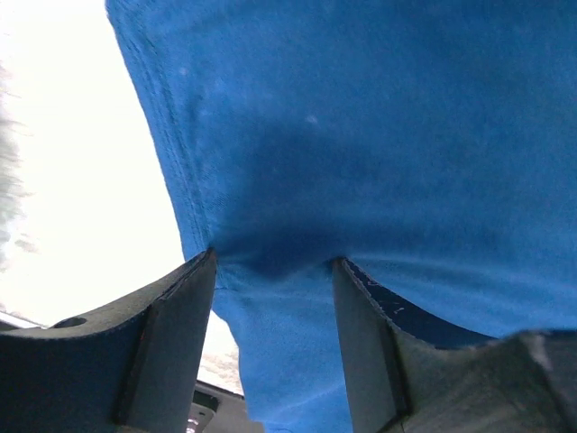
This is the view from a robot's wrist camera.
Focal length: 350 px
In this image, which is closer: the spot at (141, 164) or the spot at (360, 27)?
spot at (360, 27)
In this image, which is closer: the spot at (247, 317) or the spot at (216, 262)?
spot at (216, 262)
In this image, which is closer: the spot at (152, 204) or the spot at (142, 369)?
spot at (142, 369)
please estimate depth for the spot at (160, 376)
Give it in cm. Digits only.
8.8
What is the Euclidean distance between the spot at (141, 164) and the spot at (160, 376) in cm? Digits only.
8.1
